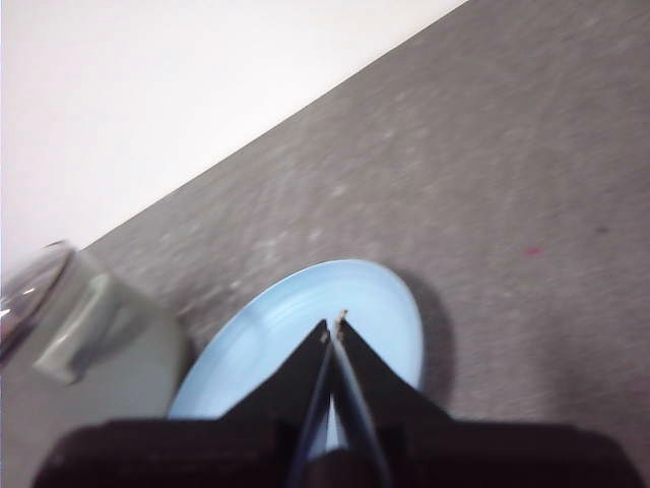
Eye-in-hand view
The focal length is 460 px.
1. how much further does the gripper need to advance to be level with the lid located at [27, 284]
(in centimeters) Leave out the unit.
26.1
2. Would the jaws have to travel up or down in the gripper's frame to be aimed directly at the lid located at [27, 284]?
down
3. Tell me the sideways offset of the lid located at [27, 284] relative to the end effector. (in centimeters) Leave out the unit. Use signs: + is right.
-27.7
